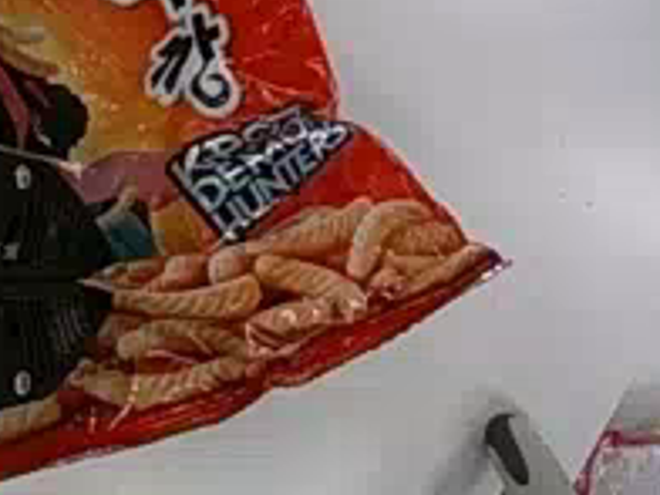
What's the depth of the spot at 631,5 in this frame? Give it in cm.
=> 44.1 centimetres
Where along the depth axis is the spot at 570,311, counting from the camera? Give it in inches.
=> 19.8 inches
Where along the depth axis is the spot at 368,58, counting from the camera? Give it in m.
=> 0.337 metres
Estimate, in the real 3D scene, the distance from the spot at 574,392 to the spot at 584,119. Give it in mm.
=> 211 millimetres
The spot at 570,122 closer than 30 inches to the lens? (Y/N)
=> Y
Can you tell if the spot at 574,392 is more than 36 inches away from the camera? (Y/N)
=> N
